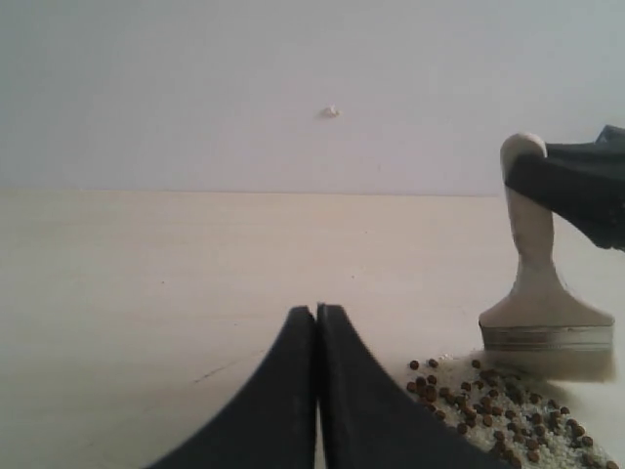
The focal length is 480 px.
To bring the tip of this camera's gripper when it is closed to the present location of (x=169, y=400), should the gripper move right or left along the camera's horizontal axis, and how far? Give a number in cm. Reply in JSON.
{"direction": "left", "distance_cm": 10.5}

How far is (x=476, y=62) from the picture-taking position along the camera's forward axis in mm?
651

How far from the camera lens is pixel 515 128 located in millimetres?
713

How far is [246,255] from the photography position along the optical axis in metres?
0.55

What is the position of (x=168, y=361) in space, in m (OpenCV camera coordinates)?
(-0.115, 0.120, 0.391)

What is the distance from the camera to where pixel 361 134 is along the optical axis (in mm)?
681

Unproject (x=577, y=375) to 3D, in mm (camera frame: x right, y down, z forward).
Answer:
(211, 129, 384)

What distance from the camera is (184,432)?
33.2 centimetres

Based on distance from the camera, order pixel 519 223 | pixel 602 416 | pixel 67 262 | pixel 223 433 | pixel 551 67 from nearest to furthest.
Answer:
pixel 223 433
pixel 519 223
pixel 602 416
pixel 67 262
pixel 551 67

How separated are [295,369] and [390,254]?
1.651 ft

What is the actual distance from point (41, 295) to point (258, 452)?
0.46 meters

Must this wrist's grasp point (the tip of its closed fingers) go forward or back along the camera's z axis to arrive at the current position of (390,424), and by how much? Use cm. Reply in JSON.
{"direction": "back", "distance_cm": 5.1}

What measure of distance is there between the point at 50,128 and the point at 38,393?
1.238 ft

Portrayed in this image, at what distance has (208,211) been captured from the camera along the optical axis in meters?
0.64

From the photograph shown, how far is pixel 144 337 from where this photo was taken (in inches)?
16.23

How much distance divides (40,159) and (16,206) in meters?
0.07

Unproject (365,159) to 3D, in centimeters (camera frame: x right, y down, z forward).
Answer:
(8.1, -7.8, 70.3)

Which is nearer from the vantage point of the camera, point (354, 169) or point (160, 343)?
point (160, 343)

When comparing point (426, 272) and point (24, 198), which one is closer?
point (426, 272)

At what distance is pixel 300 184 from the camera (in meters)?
0.71

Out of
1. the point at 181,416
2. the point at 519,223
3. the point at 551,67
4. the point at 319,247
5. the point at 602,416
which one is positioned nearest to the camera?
the point at 519,223

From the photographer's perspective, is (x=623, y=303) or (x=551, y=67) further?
(x=551, y=67)

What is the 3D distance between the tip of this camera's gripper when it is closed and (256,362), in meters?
0.29

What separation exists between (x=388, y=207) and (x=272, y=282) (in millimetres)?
264

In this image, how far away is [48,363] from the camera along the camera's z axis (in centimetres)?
37.7

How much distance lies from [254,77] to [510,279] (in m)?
0.40

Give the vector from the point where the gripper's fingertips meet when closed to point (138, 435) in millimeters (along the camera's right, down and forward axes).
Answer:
(-118, 118, 208)
